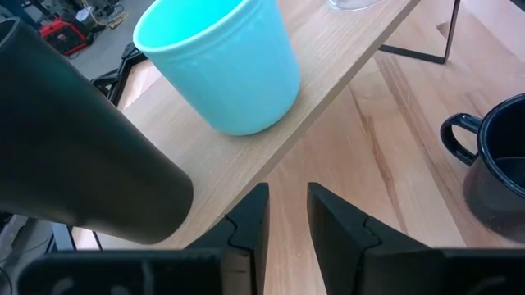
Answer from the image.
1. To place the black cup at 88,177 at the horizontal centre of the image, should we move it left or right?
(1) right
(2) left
1
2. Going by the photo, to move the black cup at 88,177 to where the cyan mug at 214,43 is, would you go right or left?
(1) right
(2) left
1
